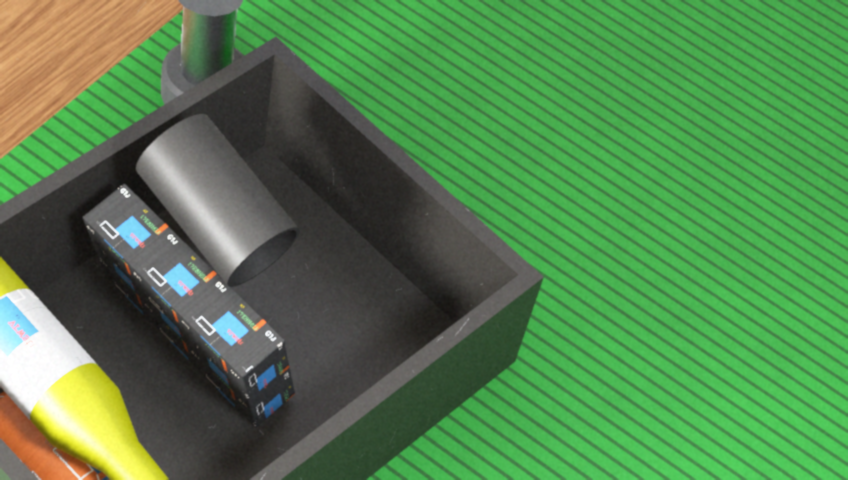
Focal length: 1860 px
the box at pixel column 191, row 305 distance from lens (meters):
1.35
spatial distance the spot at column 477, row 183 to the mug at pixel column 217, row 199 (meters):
0.32
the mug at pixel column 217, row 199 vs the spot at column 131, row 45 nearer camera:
mug at pixel column 217, row 199
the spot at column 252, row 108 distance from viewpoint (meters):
1.51
